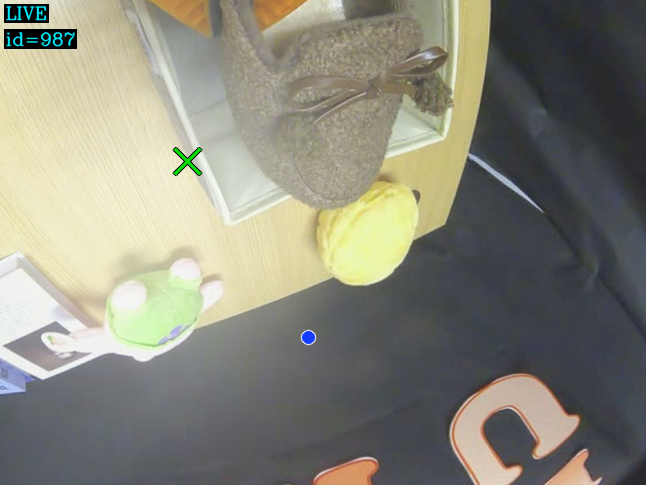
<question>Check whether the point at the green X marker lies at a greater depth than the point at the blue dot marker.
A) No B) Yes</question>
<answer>A)</answer>
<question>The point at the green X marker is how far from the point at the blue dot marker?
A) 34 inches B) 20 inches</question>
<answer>B)</answer>
